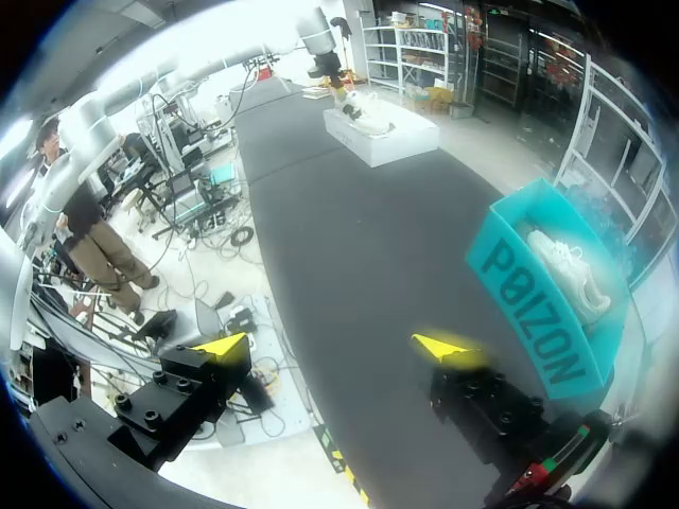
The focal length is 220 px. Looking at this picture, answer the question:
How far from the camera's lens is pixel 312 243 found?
520mm

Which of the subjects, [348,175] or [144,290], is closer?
[348,175]

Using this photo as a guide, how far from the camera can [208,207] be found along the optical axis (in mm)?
1806

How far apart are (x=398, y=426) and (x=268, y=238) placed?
50.5cm

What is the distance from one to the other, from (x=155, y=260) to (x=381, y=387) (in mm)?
2301

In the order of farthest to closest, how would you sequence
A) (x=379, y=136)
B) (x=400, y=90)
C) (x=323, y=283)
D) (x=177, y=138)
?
(x=400, y=90), (x=177, y=138), (x=379, y=136), (x=323, y=283)

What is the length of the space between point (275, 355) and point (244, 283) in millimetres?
589

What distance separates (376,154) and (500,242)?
1.476 feet

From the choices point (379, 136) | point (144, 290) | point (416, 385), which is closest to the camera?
point (416, 385)

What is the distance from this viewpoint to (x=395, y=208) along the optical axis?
0.545 m

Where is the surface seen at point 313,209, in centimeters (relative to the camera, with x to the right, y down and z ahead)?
(-4.9, -12.6, 58.4)

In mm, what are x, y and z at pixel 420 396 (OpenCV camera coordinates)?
(150, 235, 304)

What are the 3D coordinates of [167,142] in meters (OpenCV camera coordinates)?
(-1.553, -1.078, 1.475)

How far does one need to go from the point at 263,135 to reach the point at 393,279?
973 mm

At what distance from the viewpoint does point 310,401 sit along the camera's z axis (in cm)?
86.5

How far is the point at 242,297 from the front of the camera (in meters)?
1.342

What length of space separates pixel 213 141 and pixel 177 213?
200.7cm

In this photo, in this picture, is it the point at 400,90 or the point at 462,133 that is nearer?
the point at 462,133

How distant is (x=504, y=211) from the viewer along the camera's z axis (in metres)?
0.350

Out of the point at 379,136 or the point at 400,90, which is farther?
the point at 400,90

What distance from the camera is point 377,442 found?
0.269 metres

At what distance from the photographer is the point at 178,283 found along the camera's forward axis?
149.2cm

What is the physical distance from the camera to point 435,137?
64.8 cm
